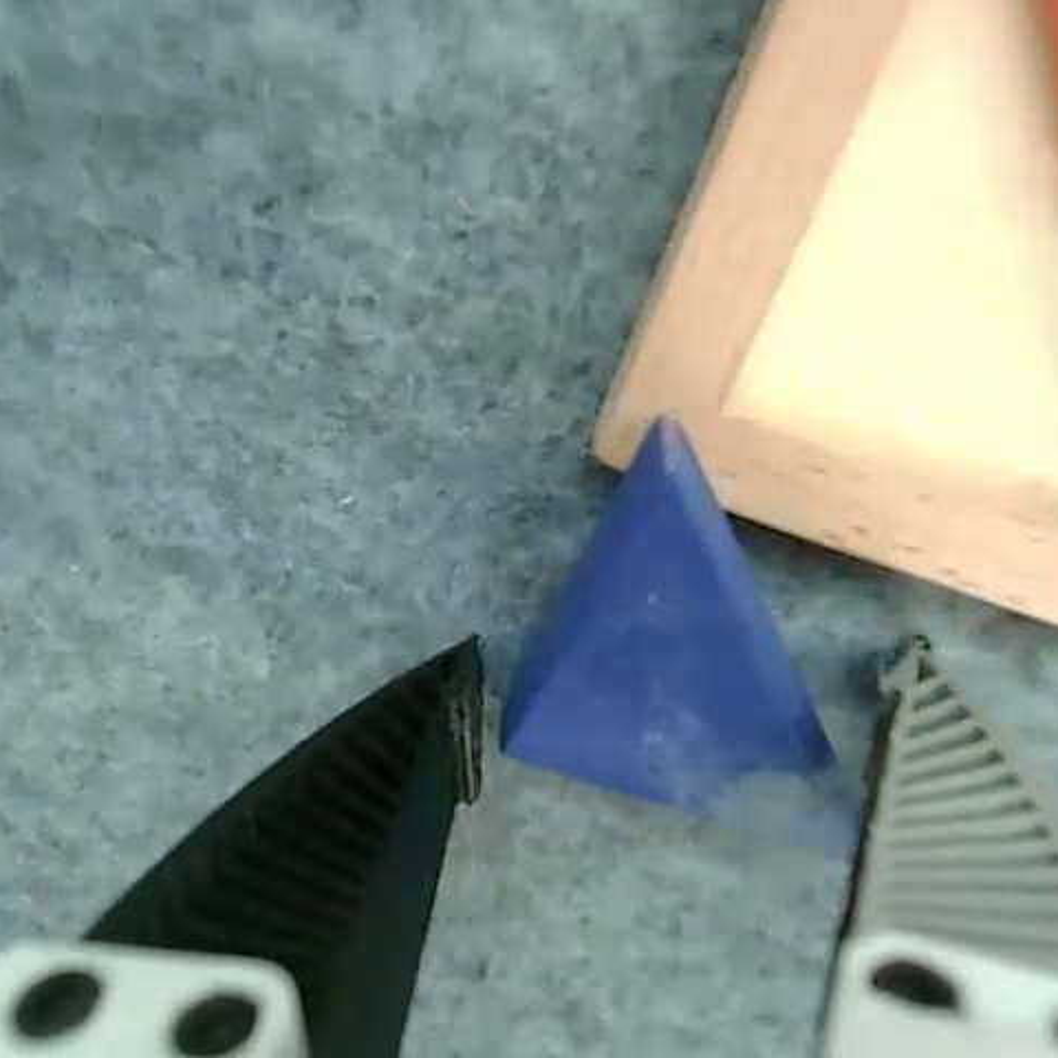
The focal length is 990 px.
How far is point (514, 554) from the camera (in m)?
0.113
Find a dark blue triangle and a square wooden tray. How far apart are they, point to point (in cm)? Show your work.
Dark blue triangle: pixel (699, 677), depth ~ 10.0 cm
Square wooden tray: pixel (876, 336), depth ~ 9.8 cm
Gap across the image ~ 3.8 cm
Depth gap = 10.0 - 9.8 = 0.2 cm
Distance = sqrt(gap across the image**2 + depth gap**2) = sqrt(3.8**2 + 0.2**2) = 3.8 cm
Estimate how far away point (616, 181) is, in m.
0.096
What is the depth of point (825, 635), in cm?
11.5
